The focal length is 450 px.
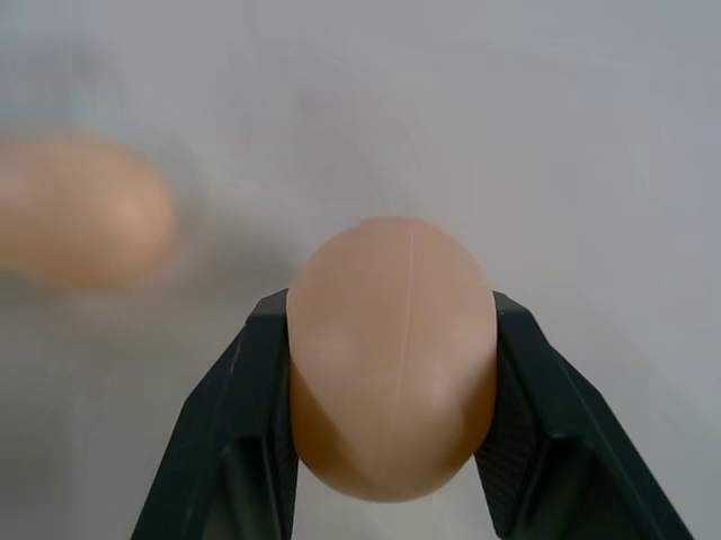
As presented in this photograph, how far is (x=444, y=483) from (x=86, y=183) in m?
0.11

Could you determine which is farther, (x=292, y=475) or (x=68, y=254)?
(x=68, y=254)

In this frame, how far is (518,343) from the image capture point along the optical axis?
2.69 inches

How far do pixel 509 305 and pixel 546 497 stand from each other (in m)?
0.03

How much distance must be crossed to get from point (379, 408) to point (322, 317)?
0.02 metres

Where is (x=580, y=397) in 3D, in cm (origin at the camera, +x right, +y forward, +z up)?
(3.2, 6.1, -1.8)

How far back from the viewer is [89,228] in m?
0.11

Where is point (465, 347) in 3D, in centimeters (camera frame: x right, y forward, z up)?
(1.7, 6.6, -1.2)

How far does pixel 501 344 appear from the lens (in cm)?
7.0

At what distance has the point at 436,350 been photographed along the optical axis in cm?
6.5

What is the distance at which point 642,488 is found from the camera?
2.18 inches

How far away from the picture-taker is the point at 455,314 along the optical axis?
6.8 centimetres

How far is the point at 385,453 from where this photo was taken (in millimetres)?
64

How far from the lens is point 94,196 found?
112mm

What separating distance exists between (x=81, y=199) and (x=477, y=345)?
10.1 cm

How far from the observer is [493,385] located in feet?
0.23

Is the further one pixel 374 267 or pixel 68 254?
pixel 68 254

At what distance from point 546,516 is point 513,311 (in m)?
0.03

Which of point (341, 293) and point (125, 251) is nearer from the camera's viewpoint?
point (341, 293)

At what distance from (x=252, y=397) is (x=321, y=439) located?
14mm

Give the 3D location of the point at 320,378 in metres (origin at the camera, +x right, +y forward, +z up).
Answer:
(-0.005, 0.065, -0.016)
